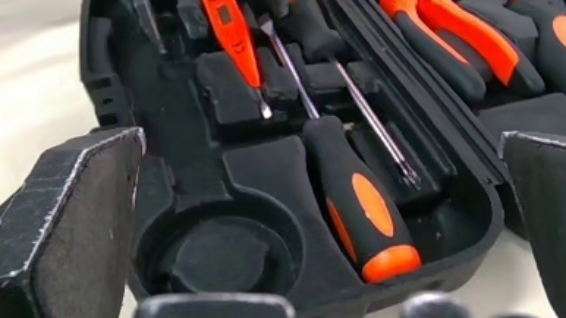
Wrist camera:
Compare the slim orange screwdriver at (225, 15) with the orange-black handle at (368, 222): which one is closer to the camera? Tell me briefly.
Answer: I'd say the orange-black handle.
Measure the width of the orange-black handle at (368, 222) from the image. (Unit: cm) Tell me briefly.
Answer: It's about 2.3 cm across.
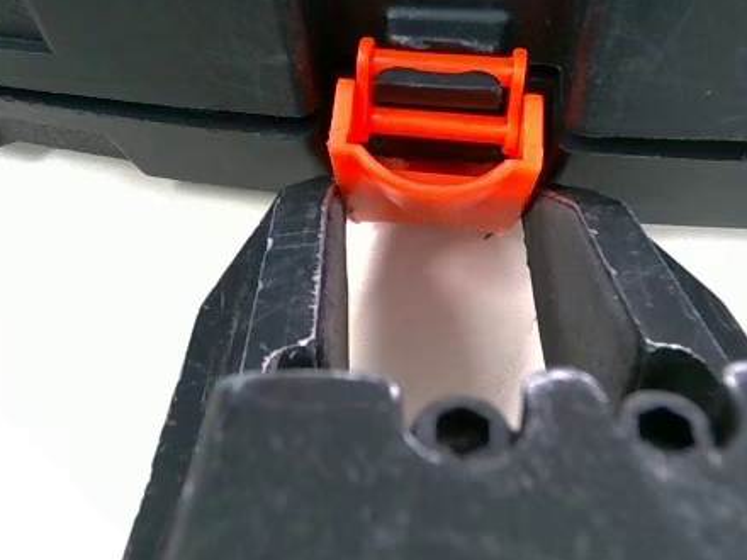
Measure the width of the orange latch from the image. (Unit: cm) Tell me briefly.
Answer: It's about 2.7 cm across.
